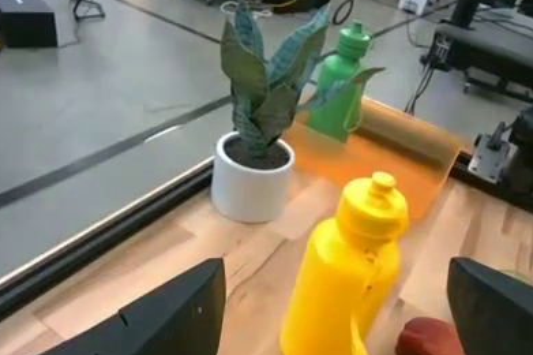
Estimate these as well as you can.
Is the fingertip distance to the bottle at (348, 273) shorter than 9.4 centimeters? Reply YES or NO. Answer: NO.
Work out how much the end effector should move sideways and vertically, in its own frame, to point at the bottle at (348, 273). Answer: 2.3 centimeters right, 10.0 centimeters down.
